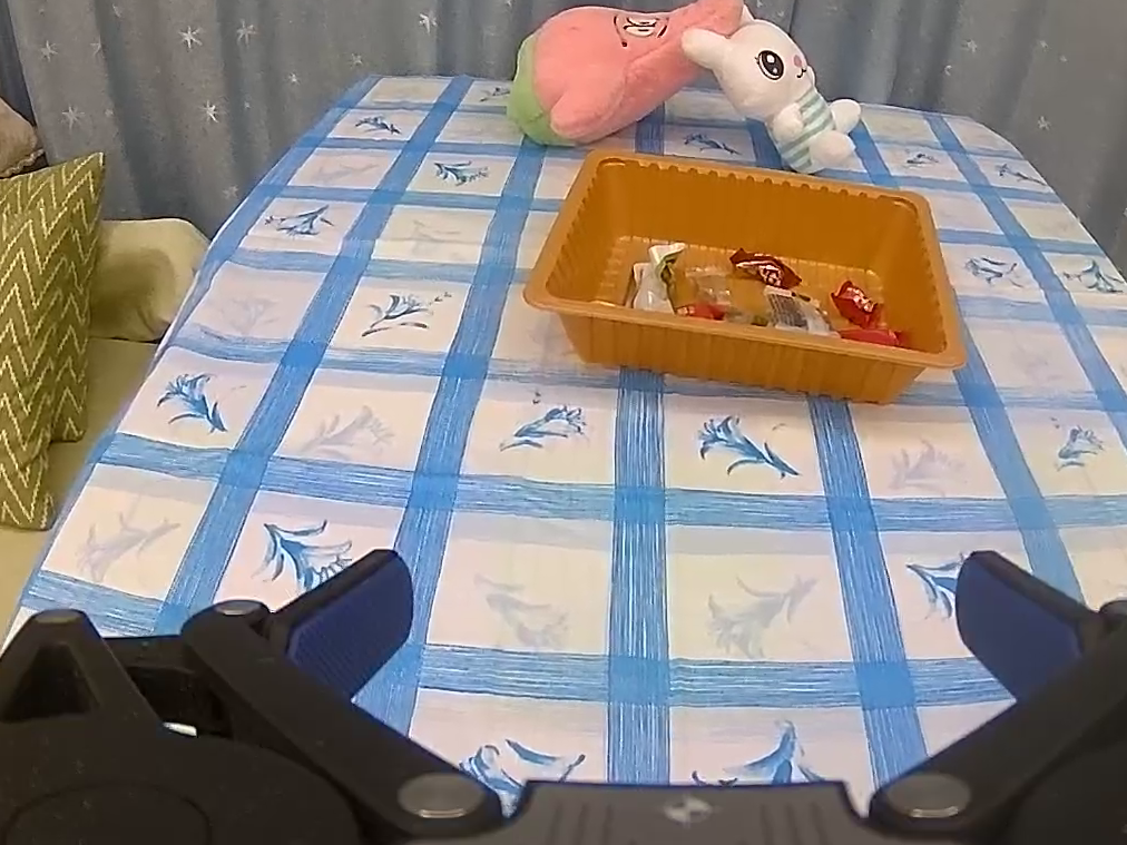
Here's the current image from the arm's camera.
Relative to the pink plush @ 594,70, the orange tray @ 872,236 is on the right in the image.
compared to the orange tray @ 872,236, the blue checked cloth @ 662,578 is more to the left in this shot.
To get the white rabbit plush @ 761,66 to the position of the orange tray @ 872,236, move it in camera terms 0.080 m right, 0.172 m down and 0.084 m back.
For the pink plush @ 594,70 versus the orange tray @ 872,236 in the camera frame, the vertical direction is up.
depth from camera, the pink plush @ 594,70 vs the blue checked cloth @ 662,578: farther
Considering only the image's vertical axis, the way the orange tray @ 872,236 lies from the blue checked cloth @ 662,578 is up.
